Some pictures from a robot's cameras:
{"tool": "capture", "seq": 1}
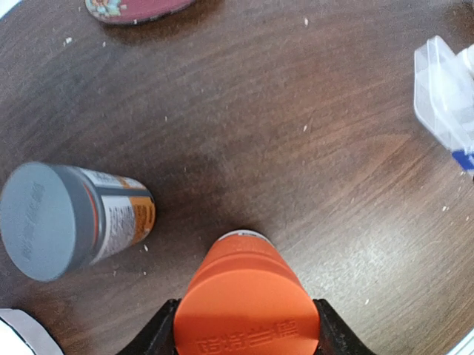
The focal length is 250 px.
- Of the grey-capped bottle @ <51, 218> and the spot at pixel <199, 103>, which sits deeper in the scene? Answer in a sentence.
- The spot at pixel <199, 103> is further away.
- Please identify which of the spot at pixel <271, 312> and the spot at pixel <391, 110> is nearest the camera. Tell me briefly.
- Closer: the spot at pixel <271, 312>
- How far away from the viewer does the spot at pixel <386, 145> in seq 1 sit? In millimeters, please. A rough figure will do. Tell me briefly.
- 196mm or so.
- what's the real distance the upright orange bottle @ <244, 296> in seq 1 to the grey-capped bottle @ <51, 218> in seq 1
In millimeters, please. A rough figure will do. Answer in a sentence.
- My estimate is 80mm.
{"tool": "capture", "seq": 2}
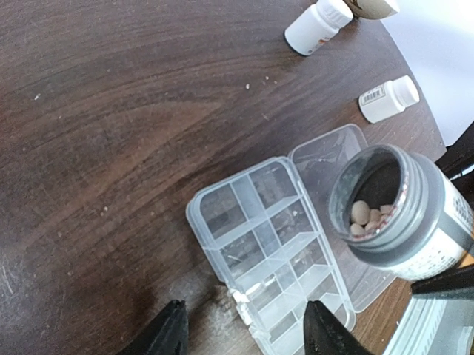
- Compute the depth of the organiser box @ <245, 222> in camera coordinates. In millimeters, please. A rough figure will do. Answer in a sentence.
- The depth is 136mm.
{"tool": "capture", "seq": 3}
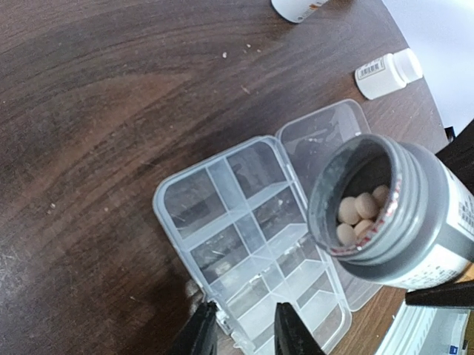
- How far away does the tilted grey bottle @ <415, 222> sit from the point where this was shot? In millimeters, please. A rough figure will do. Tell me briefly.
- 58mm.
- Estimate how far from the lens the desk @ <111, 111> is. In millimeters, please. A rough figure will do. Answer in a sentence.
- It's about 96mm away.
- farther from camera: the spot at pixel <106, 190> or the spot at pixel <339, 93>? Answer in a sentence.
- That's the spot at pixel <339, 93>.
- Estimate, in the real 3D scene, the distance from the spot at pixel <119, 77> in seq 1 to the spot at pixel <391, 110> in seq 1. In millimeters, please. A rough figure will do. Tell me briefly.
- About 253mm.
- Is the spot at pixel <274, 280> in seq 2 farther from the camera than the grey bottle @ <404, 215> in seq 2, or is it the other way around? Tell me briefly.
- The spot at pixel <274, 280> in seq 2, I'd say.
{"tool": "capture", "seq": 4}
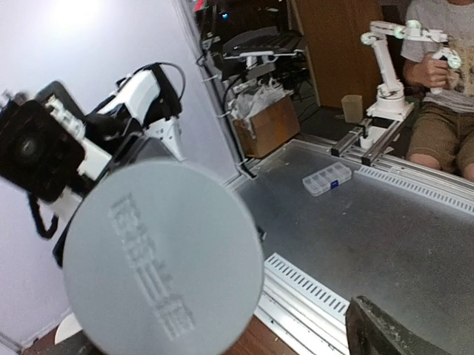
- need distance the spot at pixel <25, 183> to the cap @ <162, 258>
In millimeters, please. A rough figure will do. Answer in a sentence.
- I get 78mm.
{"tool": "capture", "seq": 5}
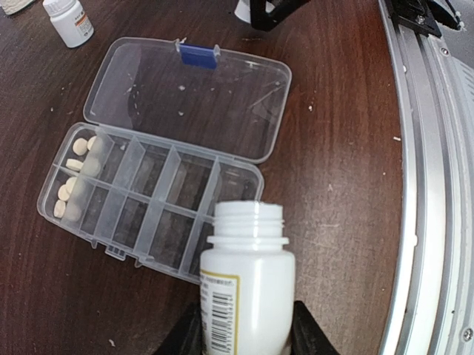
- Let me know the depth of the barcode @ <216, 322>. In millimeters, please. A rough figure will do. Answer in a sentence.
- The camera is 68mm from the barcode @ <216, 322>.
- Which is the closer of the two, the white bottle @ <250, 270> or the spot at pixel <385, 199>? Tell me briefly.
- The white bottle @ <250, 270>, by the look of it.
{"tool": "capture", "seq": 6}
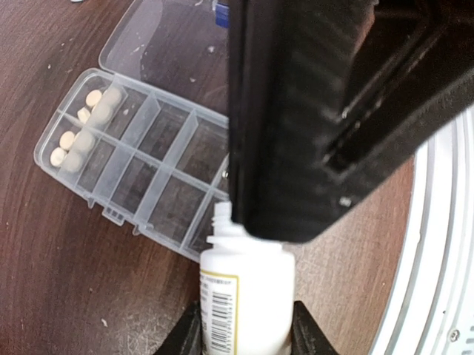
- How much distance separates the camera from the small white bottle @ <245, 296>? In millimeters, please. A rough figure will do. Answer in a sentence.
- I'd say 67mm.
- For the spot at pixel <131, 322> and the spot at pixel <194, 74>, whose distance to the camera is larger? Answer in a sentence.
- It would be the spot at pixel <194, 74>.
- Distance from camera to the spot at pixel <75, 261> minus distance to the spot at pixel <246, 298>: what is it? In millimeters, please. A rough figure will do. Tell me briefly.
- 46mm more distance.
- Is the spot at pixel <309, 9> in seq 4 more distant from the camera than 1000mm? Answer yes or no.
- Yes
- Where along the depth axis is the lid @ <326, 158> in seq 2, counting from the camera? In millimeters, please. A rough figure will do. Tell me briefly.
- Roughly 184mm from the viewpoint.
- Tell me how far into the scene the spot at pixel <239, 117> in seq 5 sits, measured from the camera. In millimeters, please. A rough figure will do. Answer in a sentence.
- Its depth is about 156mm.
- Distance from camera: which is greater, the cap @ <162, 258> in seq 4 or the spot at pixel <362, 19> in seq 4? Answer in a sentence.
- The spot at pixel <362, 19> in seq 4 is more distant.
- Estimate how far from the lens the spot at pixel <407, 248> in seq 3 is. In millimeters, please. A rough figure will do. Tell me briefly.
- Roughly 60mm from the viewpoint.
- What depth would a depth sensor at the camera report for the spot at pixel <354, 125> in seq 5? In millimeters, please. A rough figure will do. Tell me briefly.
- Roughly 157mm.
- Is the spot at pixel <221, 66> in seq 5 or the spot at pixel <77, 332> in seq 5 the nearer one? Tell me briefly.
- The spot at pixel <77, 332> in seq 5, it seems.
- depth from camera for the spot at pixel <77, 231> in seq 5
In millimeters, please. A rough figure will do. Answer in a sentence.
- I'd estimate 123mm.
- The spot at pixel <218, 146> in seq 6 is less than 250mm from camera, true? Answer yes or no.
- Yes
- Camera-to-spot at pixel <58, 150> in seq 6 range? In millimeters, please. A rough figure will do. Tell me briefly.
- Approximately 118mm.
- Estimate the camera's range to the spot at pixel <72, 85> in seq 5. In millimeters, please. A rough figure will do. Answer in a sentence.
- The depth is 166mm.
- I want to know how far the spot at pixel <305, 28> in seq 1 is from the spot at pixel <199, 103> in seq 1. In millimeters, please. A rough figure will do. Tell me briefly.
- Around 126mm.
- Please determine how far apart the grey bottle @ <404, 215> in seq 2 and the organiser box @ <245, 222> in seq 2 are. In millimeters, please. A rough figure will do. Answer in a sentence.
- That's roughly 85mm.
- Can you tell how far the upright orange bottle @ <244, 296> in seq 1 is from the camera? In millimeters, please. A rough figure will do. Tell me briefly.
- About 74mm.
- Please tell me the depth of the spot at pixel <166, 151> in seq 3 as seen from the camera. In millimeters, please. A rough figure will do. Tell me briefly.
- 107mm, roughly.
